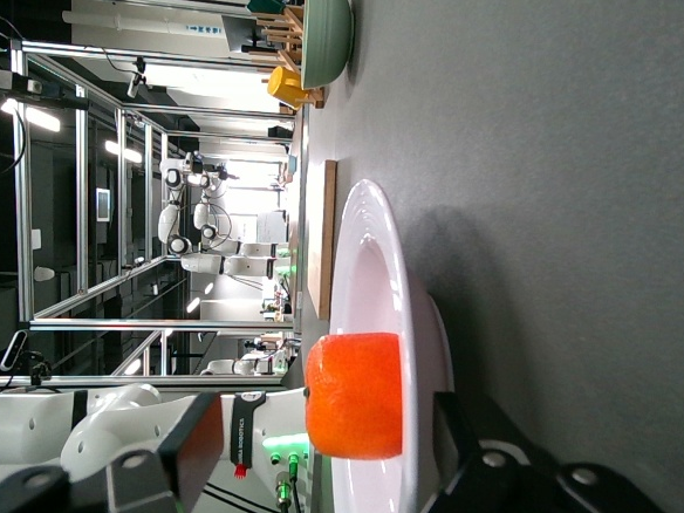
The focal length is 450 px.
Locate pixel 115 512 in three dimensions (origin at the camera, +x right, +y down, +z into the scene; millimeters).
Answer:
(-46, 52, 91)

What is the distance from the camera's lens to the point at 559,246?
0.127 meters

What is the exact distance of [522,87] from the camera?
0.149 m

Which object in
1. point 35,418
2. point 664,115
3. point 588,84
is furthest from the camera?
point 35,418

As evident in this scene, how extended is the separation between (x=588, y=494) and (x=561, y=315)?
1.81 inches

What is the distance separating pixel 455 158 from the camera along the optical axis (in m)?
0.207

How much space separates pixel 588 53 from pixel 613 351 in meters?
0.076

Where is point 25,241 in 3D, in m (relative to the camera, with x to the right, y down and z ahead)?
(-1.373, -0.063, 1.970)

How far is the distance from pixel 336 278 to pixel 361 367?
0.378ft

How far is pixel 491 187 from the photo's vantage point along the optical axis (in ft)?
0.556

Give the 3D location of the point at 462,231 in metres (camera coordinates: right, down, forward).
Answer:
(0.052, -0.011, 0.196)

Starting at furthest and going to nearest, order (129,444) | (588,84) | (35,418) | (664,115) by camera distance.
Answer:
(35,418)
(129,444)
(588,84)
(664,115)

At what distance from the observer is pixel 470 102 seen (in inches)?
7.52

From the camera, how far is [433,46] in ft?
0.792

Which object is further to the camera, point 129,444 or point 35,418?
point 35,418

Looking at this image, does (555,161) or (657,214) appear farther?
(555,161)

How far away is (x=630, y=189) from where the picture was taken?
10.0 cm

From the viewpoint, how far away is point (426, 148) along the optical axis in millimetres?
250

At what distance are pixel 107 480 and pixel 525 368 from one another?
12.0 cm

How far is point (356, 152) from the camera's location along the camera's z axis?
482 millimetres

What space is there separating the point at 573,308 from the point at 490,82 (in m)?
0.098

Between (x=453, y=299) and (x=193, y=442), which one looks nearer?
(x=193, y=442)

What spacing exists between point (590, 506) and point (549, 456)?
0.037 meters
